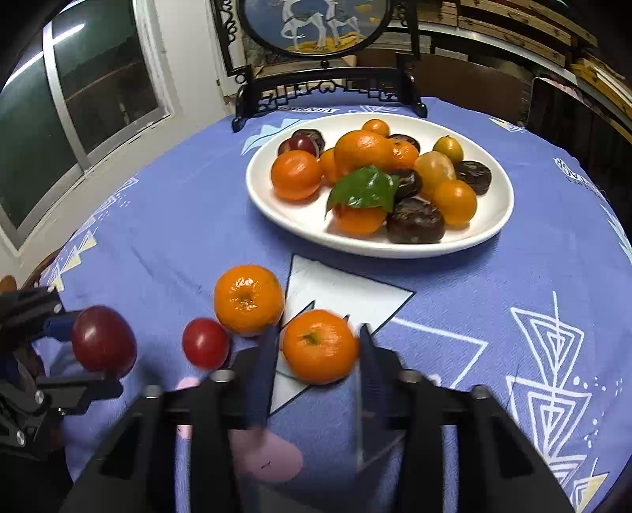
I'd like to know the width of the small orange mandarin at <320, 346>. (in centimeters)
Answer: I'd say 3.5 centimeters.
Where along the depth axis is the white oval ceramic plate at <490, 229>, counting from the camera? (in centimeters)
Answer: The camera is 13.0 centimeters from the white oval ceramic plate at <490, 229>.
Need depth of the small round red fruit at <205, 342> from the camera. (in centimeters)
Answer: Estimated at 11.8 centimeters.
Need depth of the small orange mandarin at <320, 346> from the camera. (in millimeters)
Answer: Maybe 107 millimeters.
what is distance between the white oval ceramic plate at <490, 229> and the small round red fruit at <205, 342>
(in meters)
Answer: My estimate is 0.188 meters.
